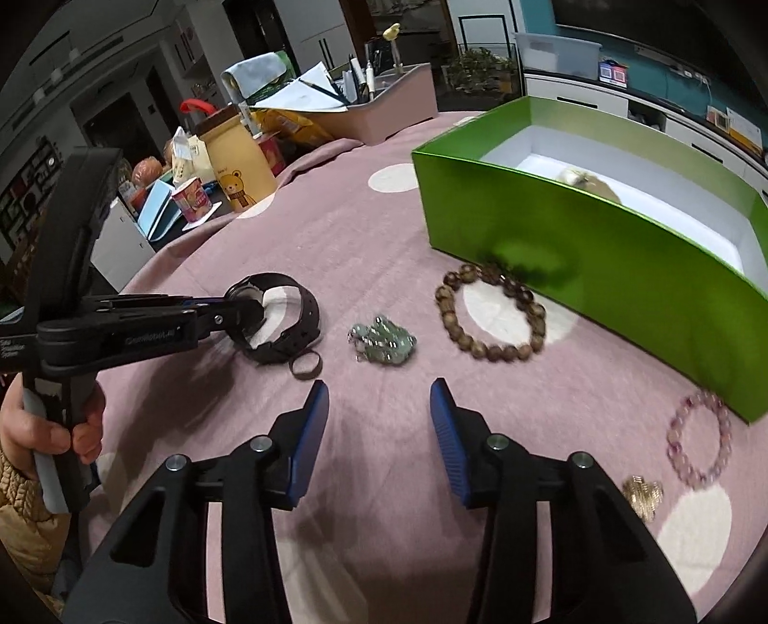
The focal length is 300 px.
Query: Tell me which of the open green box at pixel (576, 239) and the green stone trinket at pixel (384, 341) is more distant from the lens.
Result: the green stone trinket
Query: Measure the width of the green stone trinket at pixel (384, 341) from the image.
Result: 2.5 cm
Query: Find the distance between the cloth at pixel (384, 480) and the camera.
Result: 11.7 cm
